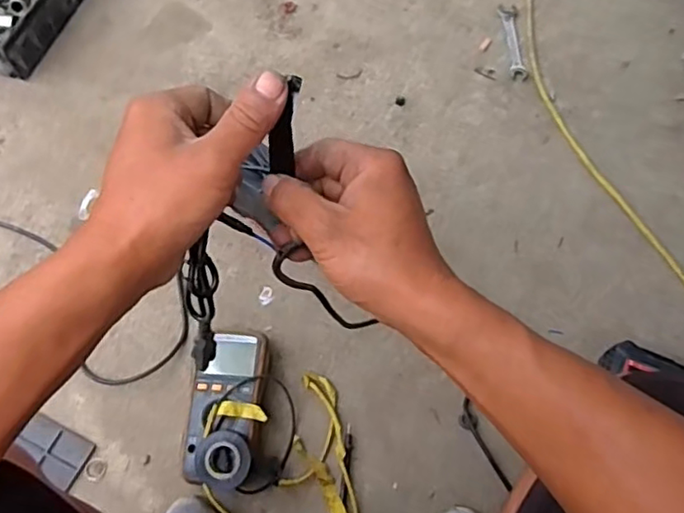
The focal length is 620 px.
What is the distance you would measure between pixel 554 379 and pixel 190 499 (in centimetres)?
50.8

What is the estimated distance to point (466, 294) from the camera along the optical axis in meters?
0.333

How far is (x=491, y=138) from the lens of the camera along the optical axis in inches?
34.79

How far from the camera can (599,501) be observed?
1.009ft

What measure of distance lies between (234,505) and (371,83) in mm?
607

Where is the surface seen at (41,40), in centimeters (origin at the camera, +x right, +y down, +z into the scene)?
(-43.0, -30.9, 89.8)

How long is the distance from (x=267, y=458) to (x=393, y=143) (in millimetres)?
460

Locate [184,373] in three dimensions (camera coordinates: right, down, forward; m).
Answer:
(-0.190, 0.141, 0.753)

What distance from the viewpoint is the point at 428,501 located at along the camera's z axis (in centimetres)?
70.3

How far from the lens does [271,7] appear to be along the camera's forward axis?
3.169 ft

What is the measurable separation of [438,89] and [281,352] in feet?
1.488

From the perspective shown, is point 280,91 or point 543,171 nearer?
point 280,91

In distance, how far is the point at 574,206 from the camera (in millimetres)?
835

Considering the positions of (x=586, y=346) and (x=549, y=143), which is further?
(x=549, y=143)

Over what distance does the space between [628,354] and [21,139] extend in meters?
0.844

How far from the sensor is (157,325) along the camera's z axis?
783mm

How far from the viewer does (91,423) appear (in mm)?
734

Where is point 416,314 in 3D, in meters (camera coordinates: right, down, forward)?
(0.040, 0.031, 0.333)

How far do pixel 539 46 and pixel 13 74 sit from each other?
30.50 inches

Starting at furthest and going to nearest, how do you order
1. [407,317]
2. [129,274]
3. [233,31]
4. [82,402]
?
1. [233,31]
2. [82,402]
3. [407,317]
4. [129,274]

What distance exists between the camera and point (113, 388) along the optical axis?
2.456 ft

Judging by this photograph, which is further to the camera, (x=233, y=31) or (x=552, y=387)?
(x=233, y=31)

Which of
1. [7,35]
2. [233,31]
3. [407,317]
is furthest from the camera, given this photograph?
[233,31]
